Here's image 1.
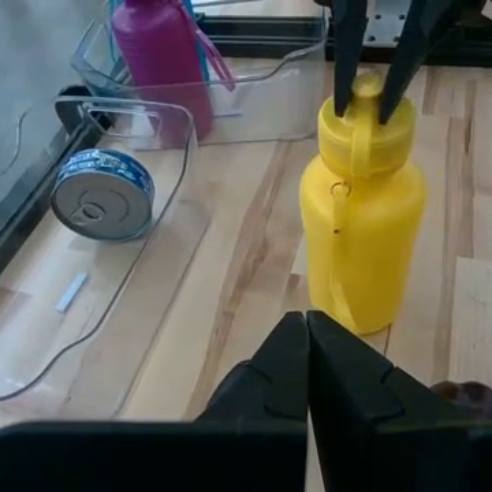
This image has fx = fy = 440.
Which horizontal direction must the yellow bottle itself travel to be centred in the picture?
Left
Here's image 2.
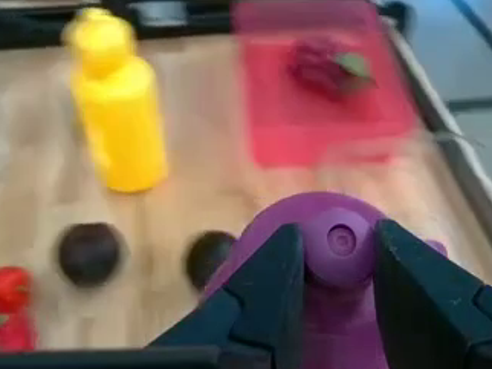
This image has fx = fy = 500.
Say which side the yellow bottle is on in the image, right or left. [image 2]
Left
